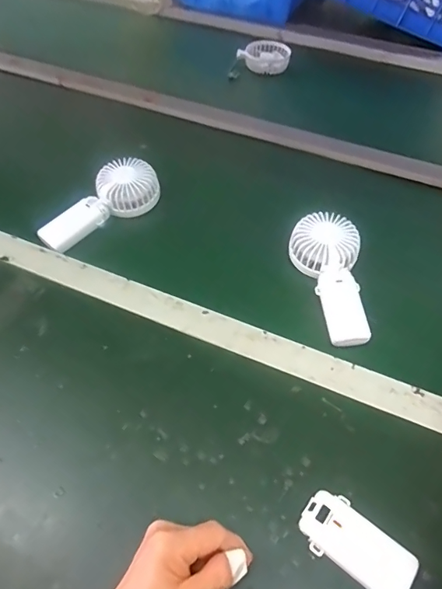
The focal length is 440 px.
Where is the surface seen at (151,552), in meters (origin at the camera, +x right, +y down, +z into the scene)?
(-0.050, 0.184, 0.313)

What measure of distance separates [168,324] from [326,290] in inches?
7.61

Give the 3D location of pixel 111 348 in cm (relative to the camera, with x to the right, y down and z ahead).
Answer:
(-12.0, 5.9, 48.2)

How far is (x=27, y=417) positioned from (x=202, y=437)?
0.178m

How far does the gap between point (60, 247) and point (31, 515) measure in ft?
1.067

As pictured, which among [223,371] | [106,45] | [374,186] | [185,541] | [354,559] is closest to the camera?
[185,541]

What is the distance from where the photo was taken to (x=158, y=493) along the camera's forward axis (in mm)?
394

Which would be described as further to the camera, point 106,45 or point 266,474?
point 106,45

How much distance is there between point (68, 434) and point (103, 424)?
0.035 metres

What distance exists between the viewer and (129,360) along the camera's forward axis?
0.471m

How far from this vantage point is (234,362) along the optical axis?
0.469 m

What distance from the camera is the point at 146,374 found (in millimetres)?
461

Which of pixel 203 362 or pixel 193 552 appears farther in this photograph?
pixel 203 362

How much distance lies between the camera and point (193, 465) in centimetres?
40.7

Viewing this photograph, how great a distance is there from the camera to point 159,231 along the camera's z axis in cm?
79.7

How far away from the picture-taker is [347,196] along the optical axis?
2.593 feet

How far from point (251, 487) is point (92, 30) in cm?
131.8

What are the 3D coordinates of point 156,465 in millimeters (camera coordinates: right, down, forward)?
(-60, 160, 410)

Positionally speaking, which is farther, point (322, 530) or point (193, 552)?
point (322, 530)

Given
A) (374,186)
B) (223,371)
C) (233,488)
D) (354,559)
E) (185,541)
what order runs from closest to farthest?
(185,541) < (354,559) < (233,488) < (223,371) < (374,186)

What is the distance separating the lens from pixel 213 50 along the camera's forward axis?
1.141 meters

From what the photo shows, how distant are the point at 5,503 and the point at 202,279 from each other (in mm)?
528

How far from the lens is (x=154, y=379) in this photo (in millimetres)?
458
